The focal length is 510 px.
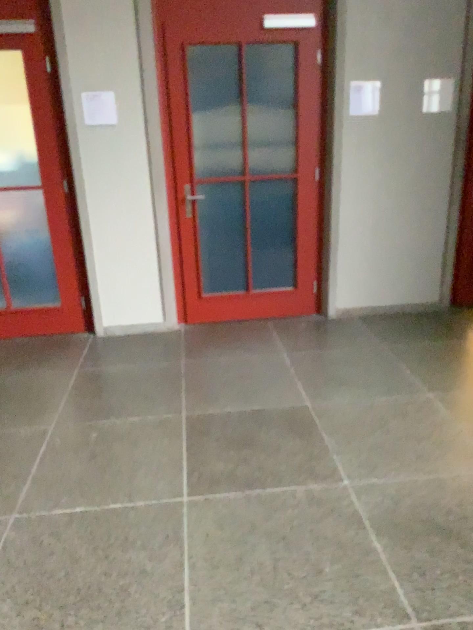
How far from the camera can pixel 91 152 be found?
354 cm

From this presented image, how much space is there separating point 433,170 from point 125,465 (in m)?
3.04

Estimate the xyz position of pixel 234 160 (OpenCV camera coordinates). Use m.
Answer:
(-0.01, -1.08, 3.75)

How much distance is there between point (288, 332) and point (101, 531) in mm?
2222

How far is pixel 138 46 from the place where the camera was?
336cm

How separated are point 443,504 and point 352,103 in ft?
9.01

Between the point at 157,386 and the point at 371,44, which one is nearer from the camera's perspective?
the point at 157,386

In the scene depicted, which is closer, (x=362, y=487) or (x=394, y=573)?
(x=394, y=573)

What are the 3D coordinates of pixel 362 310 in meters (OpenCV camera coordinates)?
(1.02, 0.02, 4.14)

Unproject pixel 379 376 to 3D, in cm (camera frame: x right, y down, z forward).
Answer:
(87, 42, 312)

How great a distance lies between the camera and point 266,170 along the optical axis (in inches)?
149

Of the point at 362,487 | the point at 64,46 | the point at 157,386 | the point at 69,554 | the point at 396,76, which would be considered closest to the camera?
the point at 69,554

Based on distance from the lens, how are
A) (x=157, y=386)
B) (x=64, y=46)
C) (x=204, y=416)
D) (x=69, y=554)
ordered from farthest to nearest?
(x=64, y=46) > (x=157, y=386) > (x=204, y=416) > (x=69, y=554)

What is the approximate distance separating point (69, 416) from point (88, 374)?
1.72ft

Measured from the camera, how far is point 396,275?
4.09 metres

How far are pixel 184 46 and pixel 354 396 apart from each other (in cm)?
254

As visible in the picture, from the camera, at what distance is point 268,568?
1771 mm

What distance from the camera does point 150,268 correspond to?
384cm

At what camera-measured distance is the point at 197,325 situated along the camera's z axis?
408 centimetres

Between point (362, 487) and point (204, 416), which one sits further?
point (204, 416)

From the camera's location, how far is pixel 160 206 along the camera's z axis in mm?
3711

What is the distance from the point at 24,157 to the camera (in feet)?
11.8

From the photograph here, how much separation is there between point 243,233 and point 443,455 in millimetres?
2179
